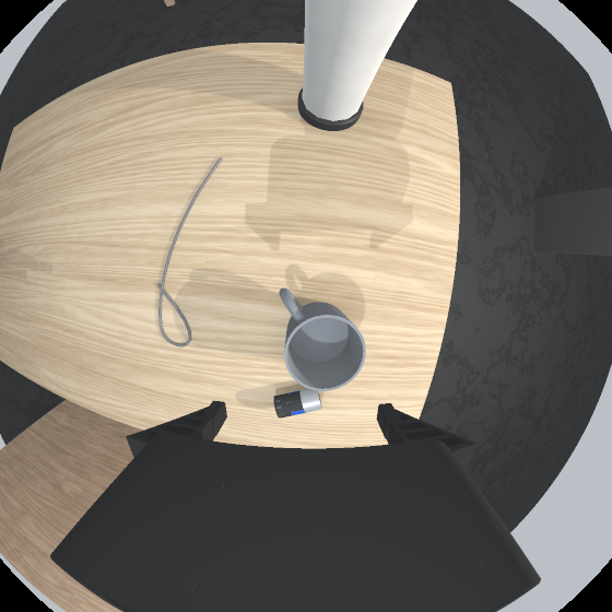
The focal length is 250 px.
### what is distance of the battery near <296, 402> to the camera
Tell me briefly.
The depth at the battery near <296, 402> is 30.9cm.

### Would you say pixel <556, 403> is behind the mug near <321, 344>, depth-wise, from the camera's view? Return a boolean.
true

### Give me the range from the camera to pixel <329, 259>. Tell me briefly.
Measured from the camera, pixel <329, 259> is 30.8cm away.

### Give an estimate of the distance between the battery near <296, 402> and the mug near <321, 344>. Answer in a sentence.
In the real scene, the battery near <296, 402> and the mug near <321, 344> are separated by 8.5cm, point to point.

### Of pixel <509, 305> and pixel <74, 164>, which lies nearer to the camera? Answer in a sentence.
Between pixel <74, 164> and pixel <509, 305>, the nearer to the camera turns out to be pixel <74, 164>.

